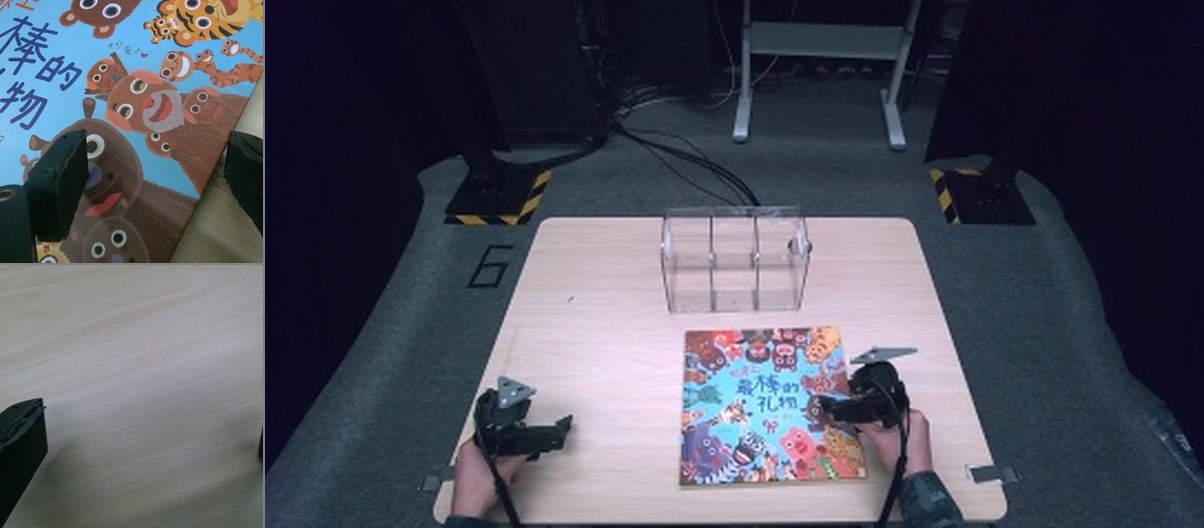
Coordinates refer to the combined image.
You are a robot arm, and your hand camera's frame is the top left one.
Report the depth value at the book seen at (39, 82). I need it in m. -> approx. 0.130 m
Report the depth value at the spot at pixel (76, 190). I need it in m. -> approx. 0.077 m
Report the depth value at the spot at pixel (201, 219). I need it in m. -> approx. 0.098 m
Report the depth value at the spot at pixel (188, 165). I need it in m. -> approx. 0.093 m
Report the depth value at the spot at pixel (220, 185). I need it in m. -> approx. 0.092 m
